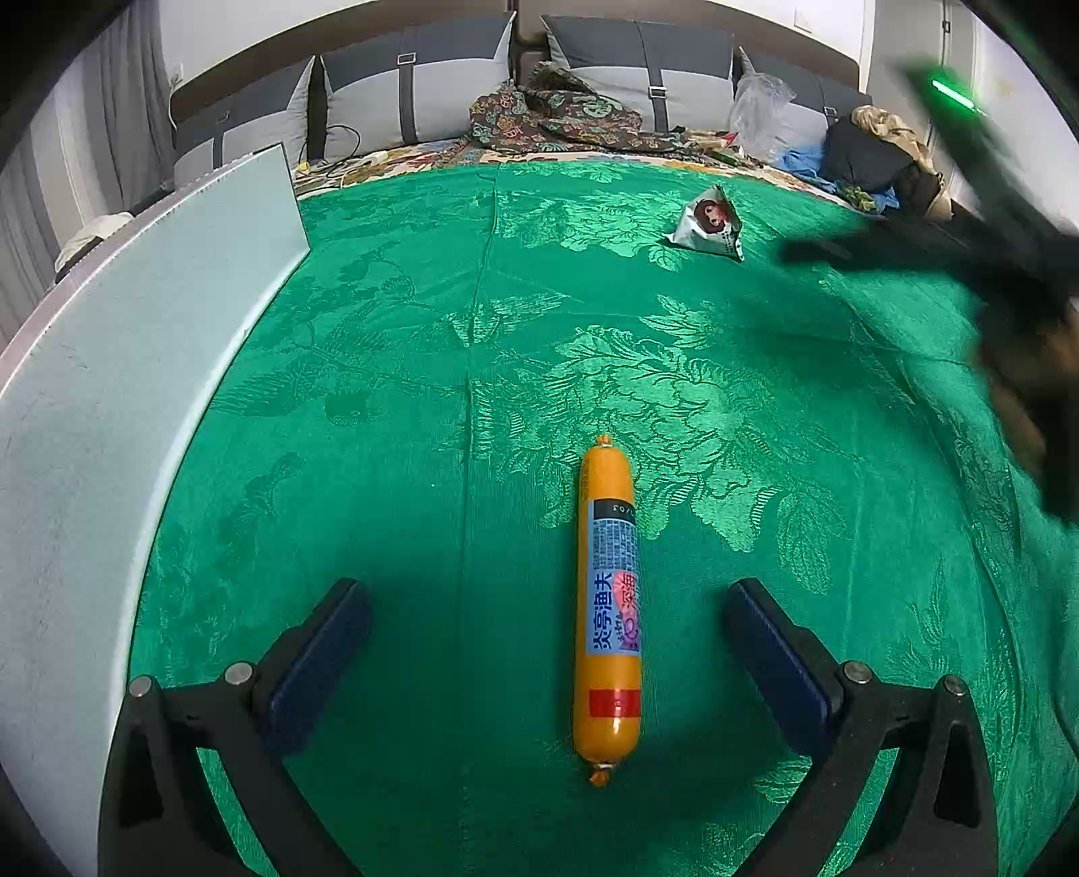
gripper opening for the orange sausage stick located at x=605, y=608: 1.5 centimeters
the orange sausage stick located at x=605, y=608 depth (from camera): 9.5 centimeters
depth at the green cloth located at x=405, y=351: 17.7 centimeters
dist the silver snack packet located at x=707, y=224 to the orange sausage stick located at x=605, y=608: 25.0 centimeters
